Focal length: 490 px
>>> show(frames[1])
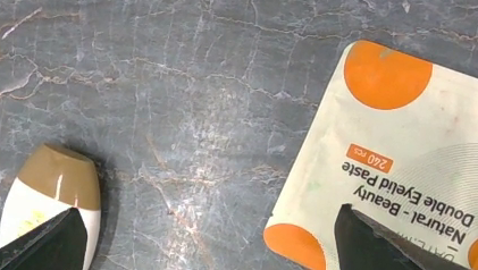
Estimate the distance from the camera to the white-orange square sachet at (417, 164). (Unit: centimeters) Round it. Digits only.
23
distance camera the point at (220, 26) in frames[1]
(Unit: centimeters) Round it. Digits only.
26
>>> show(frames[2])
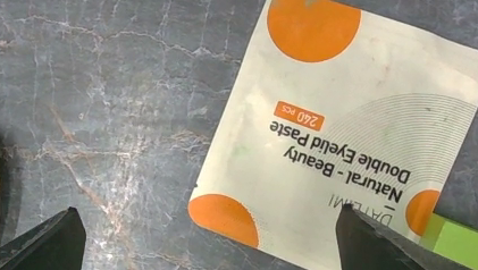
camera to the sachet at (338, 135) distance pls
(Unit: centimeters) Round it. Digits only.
21
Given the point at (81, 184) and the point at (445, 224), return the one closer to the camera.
point at (445, 224)
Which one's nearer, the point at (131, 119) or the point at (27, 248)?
point at (27, 248)
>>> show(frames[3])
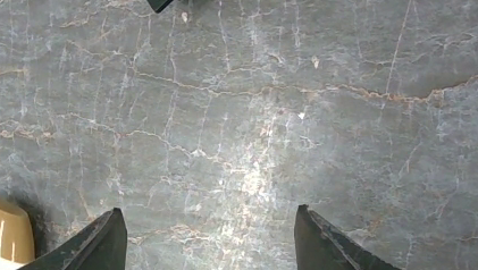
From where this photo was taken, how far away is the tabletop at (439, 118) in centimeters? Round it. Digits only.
20
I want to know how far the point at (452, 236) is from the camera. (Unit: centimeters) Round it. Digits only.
20
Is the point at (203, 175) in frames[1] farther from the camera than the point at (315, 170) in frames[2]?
yes
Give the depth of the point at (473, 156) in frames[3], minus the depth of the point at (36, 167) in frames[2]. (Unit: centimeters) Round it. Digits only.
-4
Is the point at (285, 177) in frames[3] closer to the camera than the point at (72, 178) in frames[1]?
yes
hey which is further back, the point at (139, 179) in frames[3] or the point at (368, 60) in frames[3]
point at (139, 179) in frames[3]
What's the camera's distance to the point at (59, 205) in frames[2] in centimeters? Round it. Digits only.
24
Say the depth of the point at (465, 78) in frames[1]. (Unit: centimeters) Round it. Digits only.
23
